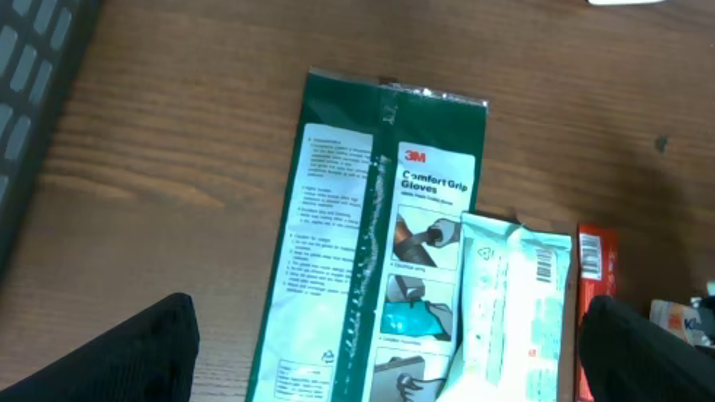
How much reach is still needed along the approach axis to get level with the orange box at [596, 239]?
8.7 in.
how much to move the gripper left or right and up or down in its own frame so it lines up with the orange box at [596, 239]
6.3 in to the right, then 5.6 in down.
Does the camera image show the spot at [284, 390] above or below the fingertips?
Below.
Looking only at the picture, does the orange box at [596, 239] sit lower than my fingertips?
No.
